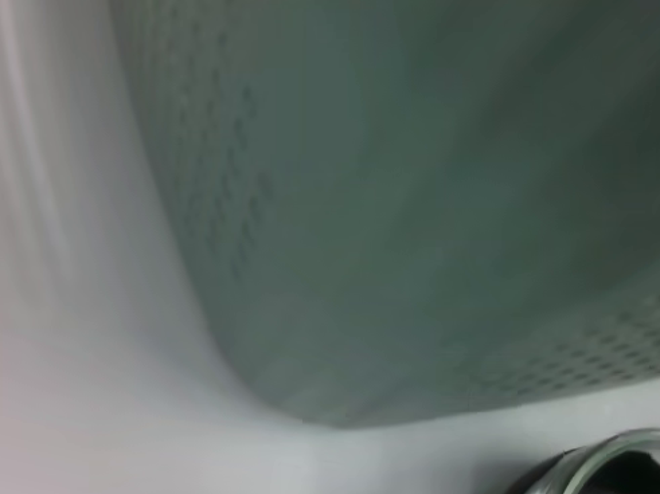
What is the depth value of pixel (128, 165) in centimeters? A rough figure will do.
23 cm
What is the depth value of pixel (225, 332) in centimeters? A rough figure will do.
21 cm
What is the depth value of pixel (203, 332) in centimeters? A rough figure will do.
22 cm
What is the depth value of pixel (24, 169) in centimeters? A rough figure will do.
22 cm
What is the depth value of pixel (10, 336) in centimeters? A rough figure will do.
21 cm
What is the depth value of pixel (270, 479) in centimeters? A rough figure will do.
21 cm
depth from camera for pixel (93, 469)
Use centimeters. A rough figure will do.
20 cm
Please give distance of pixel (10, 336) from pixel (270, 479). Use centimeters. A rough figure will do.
8 cm
